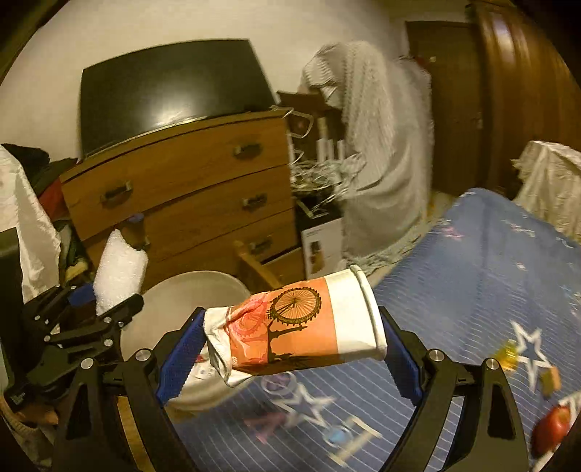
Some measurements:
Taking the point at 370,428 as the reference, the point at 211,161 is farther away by 45.7 centimetres.
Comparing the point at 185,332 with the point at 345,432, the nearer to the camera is the point at 185,332.
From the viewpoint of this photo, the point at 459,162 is 174.3 centimetres away.
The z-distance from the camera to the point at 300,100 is 109.7 centimetres.
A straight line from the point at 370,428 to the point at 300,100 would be 140.6 centimetres long.
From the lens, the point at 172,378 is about 6.6 centimetres away.
